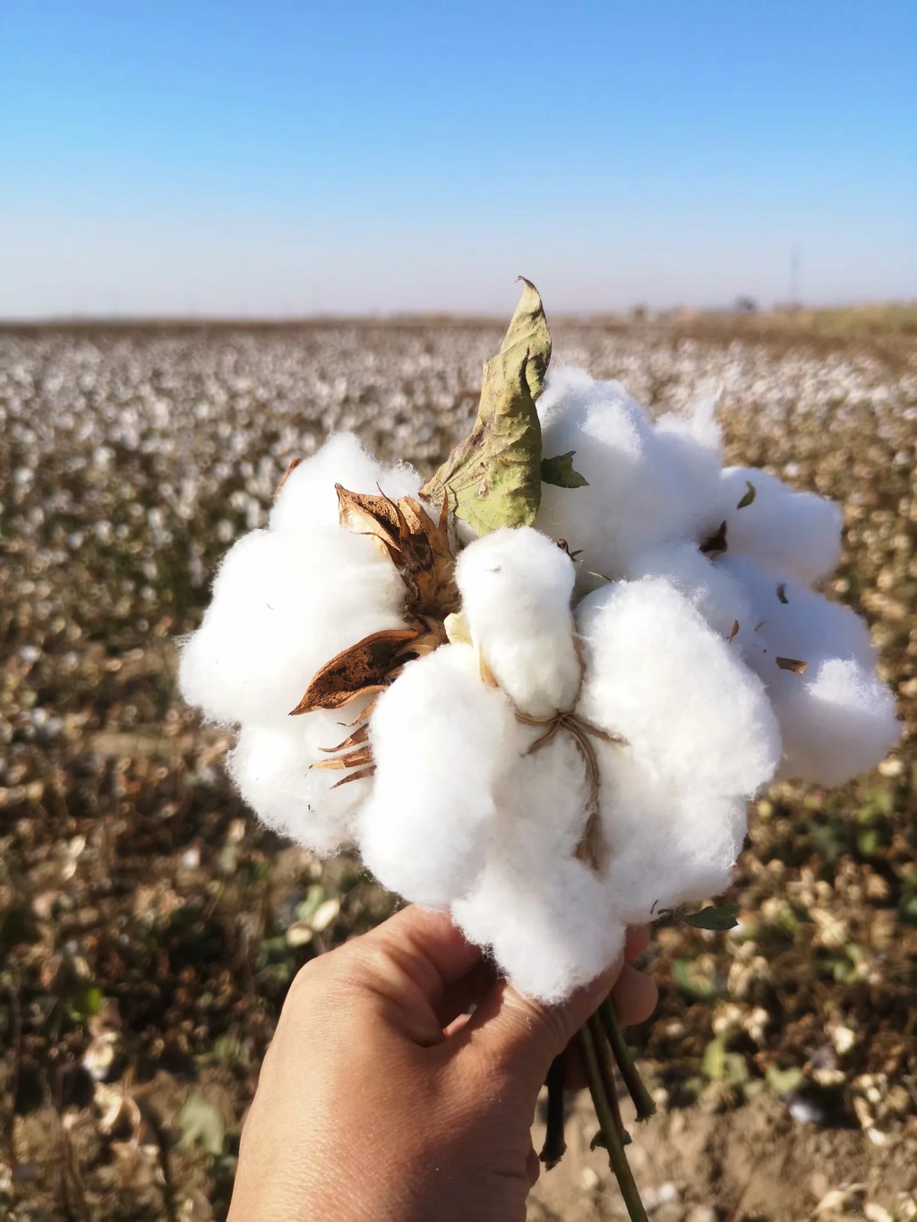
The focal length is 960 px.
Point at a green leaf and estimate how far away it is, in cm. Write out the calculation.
Location: (501, 431)
Edges: (477, 532), (533, 285)
Span in pixels = √((533 − 477)² + (532 − 285)²) = 253 px
Physical span ≈ 6.5 cm
Depth = focal length × physical span / span in pixels = 960 × 6.5 / 253 = 24.7 cm
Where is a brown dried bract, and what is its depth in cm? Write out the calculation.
Location: (408, 546)
Edges: (338, 484), (458, 608)
Span in pixels = √((458 − 338)² + (608 − 484)²) = 173 px
Physical span ≈ 4.6 cm
Depth = focal length × physical span / span in pixels = 960 × 4.6 / 173 = 25.5 cm
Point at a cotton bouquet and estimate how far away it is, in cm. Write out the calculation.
Location: (539, 670)
Edges: (194, 640), (892, 706)
Span in pixels = √((892 − 194)² + (706 − 640)²) = 701 px
Physical span ≈ 18.5 cm
Depth = focal length × physical span / span in pixels = 960 × 18.5 / 701 = 25.3 cm
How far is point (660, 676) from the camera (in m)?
0.235
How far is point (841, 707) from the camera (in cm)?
27.1
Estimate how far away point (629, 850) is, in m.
0.254
